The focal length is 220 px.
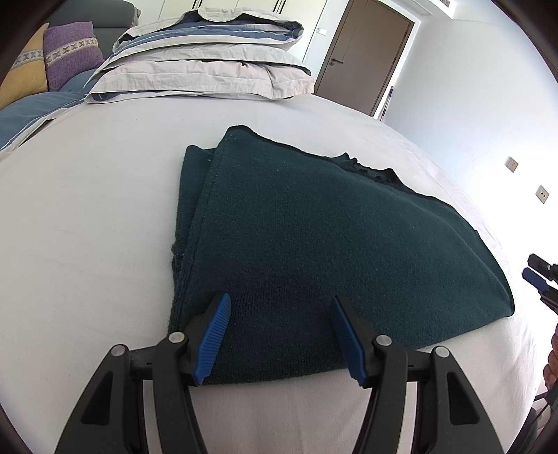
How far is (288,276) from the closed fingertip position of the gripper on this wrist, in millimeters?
15

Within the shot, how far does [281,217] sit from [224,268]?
0.208 ft

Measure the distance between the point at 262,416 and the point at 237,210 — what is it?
0.445 ft

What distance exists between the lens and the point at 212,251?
0.414ft

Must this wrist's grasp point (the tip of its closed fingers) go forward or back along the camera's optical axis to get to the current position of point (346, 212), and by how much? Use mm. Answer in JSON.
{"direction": "forward", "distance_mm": 57}

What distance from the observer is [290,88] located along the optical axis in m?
0.50

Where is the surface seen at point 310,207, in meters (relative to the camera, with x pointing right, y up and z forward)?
(0.026, 0.029, 0.179)

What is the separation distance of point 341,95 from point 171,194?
2.90 metres

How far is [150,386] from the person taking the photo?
0.07 meters

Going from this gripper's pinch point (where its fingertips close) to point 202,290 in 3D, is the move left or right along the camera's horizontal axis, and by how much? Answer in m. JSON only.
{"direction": "left", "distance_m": 0.041}

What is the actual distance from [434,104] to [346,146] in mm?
2178

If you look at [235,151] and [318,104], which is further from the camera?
[318,104]

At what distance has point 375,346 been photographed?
70 millimetres

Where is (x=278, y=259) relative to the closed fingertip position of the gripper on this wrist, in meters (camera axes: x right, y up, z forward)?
(0.000, 0.024, 0.007)

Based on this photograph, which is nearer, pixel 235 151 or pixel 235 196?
pixel 235 196

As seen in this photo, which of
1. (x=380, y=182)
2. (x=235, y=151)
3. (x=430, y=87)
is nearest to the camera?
(x=235, y=151)

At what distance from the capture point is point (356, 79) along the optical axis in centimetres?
204.4

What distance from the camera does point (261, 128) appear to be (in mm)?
351

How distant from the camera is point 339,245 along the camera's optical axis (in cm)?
16.0

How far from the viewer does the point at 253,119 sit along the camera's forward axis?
38.1 centimetres

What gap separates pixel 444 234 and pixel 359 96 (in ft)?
9.40

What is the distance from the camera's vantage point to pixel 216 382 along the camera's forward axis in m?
0.09

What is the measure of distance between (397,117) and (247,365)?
9.523 ft

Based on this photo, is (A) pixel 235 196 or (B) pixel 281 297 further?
(A) pixel 235 196

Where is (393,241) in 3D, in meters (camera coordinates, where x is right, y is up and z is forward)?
(0.107, 0.001, 0.181)

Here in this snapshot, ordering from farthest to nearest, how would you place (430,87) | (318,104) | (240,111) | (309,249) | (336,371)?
(430,87), (318,104), (240,111), (309,249), (336,371)

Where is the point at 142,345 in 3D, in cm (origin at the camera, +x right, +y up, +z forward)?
(-7.4, -5.6, 8.9)
